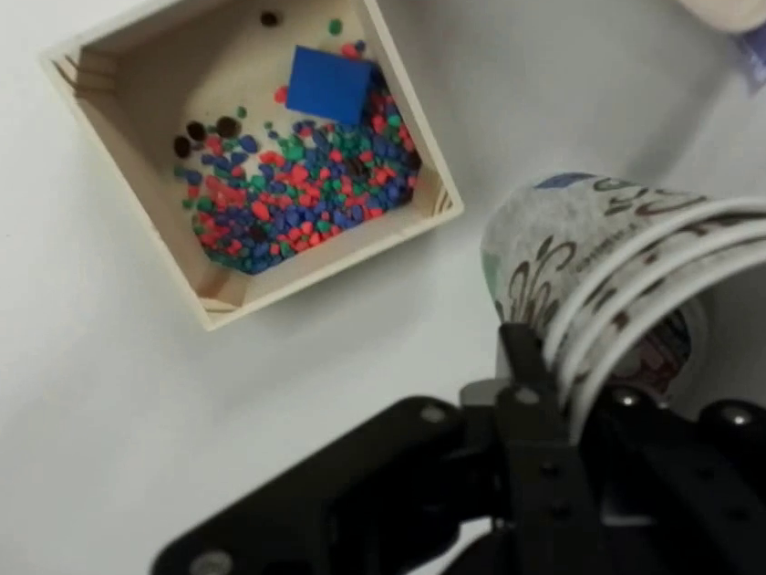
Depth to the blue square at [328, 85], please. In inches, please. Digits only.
12.6
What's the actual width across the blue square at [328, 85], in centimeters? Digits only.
3.8
